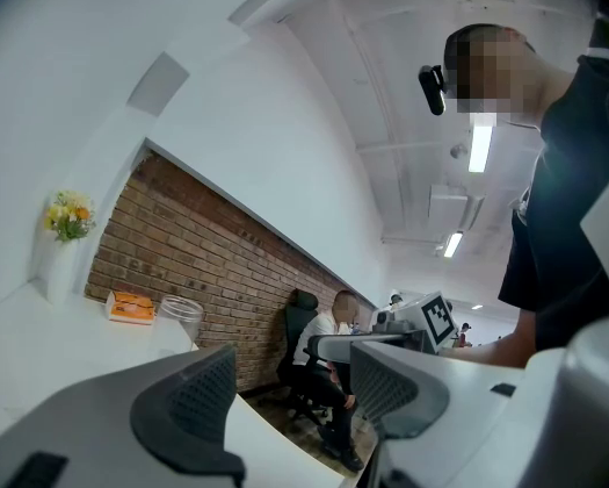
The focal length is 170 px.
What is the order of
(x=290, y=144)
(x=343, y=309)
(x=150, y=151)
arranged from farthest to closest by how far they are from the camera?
(x=343, y=309)
(x=290, y=144)
(x=150, y=151)

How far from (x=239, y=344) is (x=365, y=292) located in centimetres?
264.6

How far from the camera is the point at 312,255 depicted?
1.551 meters

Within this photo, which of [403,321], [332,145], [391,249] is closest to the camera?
[403,321]

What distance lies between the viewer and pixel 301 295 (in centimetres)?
151.0

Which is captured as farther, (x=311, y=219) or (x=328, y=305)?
(x=328, y=305)

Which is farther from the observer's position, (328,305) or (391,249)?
(391,249)

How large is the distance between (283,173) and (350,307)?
3.820 ft

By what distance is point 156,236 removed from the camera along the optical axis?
68.2 centimetres

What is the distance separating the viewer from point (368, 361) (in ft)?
0.231

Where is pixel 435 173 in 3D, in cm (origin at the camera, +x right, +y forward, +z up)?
(196.5, 226.0, 109.2)

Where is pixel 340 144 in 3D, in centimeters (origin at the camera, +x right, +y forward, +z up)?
(40.2, 182.8, 110.5)

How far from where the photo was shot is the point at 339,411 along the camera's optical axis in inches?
31.45

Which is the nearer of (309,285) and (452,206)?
(309,285)

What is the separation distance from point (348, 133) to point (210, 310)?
7.674ft

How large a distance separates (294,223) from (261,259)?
1.183ft

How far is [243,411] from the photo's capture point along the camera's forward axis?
0.849 ft

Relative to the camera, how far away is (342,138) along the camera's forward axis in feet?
6.095

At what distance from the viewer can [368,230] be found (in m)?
2.857

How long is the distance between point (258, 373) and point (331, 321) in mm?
815

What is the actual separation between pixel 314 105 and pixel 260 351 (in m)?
2.217

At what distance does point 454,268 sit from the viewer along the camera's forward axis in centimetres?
383.6

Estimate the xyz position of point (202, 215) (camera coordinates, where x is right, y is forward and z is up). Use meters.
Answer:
(-0.554, 0.871, 0.165)
